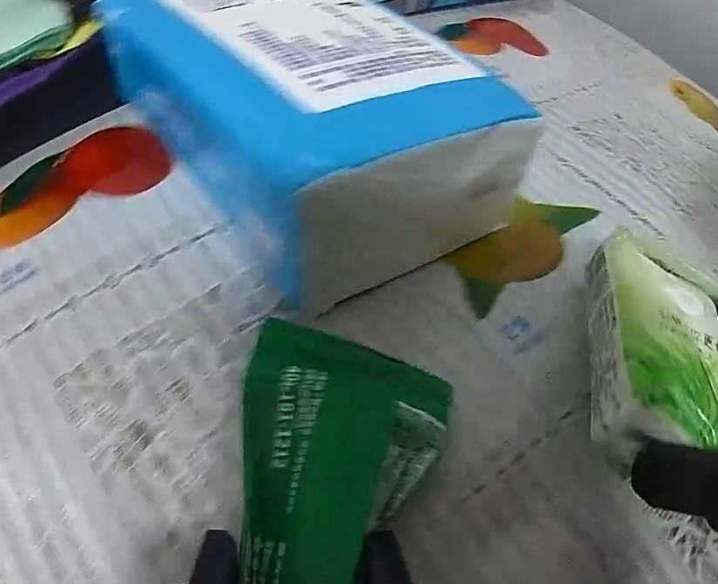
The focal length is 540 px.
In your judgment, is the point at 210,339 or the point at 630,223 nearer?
the point at 210,339

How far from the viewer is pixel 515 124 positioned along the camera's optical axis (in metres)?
0.15

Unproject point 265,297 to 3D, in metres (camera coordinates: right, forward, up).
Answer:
(-0.029, 0.165, -0.001)

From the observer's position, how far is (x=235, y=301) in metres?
0.16

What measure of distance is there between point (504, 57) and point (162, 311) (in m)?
0.24

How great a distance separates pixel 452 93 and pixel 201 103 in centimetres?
6.9

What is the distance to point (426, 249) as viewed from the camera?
16.9 cm

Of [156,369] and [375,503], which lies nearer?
[375,503]

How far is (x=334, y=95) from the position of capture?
0.447 ft

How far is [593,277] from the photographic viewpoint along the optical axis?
0.16 meters

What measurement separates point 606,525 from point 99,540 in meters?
0.14

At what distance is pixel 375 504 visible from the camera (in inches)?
4.55

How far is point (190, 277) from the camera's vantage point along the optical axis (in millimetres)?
168

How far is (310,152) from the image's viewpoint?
122mm

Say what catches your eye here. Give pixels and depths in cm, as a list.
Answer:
- large blue tissue pack (307, 92): 13.6 cm
- dark green flat packet (307, 467): 11.4 cm
- fruit-print sheet (27, 362): 14.4 cm

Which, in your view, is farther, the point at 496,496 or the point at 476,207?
the point at 476,207

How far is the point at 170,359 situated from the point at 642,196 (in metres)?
0.21

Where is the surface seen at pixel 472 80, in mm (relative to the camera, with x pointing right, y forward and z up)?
(35, 153, 65)
